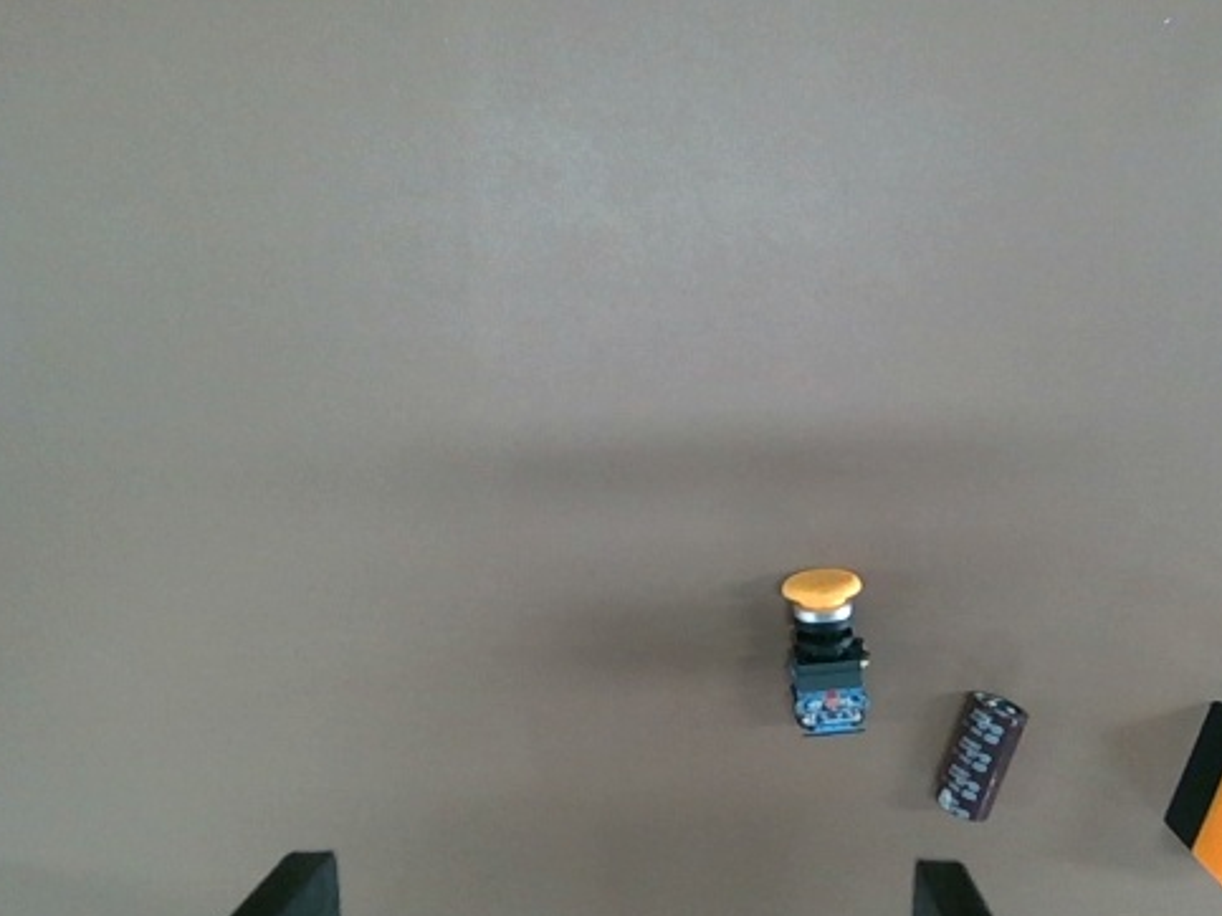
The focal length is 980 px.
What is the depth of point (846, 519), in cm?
49.7
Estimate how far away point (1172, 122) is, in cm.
45.6
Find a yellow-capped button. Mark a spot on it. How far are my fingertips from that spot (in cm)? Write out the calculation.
Where the fingertips would meet: pixel (635, 884), depth: about 16.4 cm
Yellow-capped button: pixel (826, 588), depth: about 47.7 cm
Forward = object depth - fingertip depth = 47.7 - 16.4 = 31.3 cm
Right of the fingertips: about 7.2 cm
Down from the fingertips: about -3.0 cm
Distance = sqrt(forward^2 + right^2 + down^2) = sqrt(31.3^2 + 7.2^2 + (-3.0)^2) = 32.3 cm
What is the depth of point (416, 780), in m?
0.53
